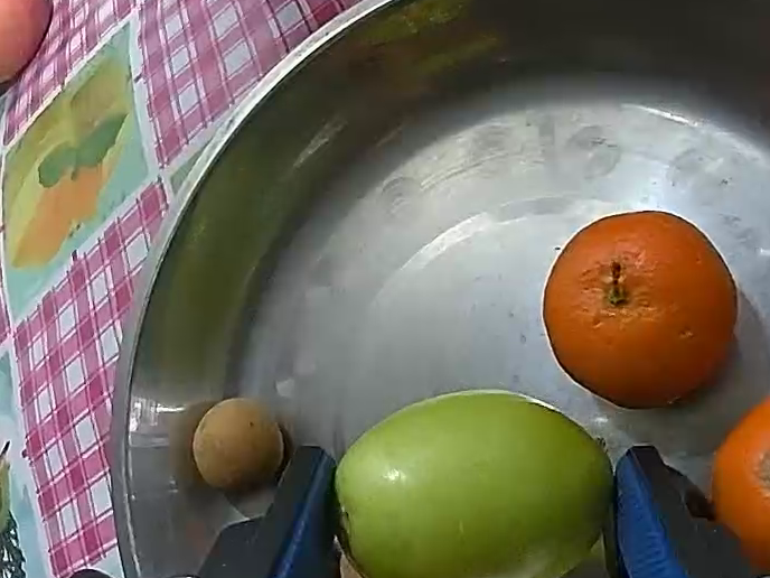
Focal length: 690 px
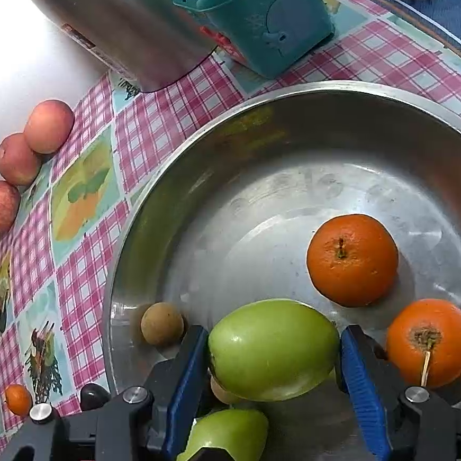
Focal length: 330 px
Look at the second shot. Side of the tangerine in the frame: right.
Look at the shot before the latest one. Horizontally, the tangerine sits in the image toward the right.
